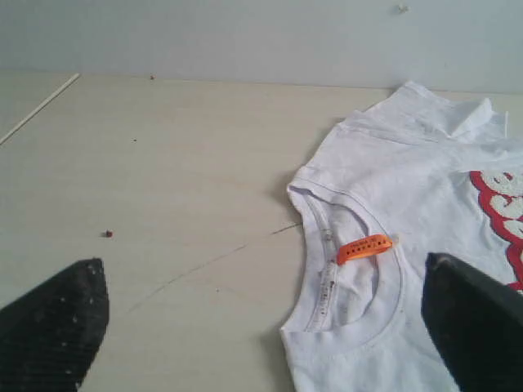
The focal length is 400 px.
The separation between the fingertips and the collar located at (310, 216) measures 28.3 cm.
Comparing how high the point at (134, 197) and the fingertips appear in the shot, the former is higher.
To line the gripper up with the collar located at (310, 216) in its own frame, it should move 4.9 cm to the right and 10.4 cm down.
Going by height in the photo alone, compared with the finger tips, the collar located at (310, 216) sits higher.
